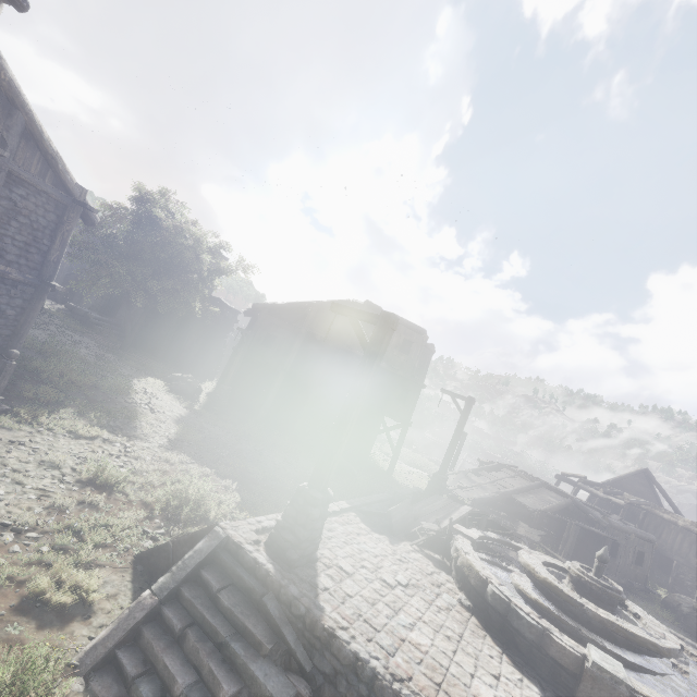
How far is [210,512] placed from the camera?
9.16 meters

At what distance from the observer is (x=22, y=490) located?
7.31 meters

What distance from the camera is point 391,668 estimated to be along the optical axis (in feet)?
15.4

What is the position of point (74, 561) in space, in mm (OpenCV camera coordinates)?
(-4768, 3706, 6066)

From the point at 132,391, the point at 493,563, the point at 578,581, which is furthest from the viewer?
the point at 132,391

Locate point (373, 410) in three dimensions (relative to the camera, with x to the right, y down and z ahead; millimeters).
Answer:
(1614, 4053, 22953)

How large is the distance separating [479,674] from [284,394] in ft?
71.4

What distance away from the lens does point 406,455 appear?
40.6 m

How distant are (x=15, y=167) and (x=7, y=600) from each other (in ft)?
36.1

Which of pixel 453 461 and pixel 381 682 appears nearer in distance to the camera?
pixel 381 682

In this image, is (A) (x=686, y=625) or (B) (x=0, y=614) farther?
(A) (x=686, y=625)

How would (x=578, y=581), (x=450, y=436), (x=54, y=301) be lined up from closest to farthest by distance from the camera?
1. (x=578, y=581)
2. (x=54, y=301)
3. (x=450, y=436)

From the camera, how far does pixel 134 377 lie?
1853 centimetres

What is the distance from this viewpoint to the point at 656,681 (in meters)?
6.43

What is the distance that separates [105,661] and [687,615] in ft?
87.7

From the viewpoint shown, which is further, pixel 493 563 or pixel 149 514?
pixel 493 563

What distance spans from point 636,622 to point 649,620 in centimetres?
28

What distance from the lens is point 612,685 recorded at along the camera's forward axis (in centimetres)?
536

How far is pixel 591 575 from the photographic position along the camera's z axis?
787 centimetres

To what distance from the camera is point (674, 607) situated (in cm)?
2012

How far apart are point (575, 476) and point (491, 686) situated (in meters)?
36.1

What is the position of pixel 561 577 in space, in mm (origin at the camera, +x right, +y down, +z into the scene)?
(5470, 5889, 8953)

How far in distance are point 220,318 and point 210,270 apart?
4957mm
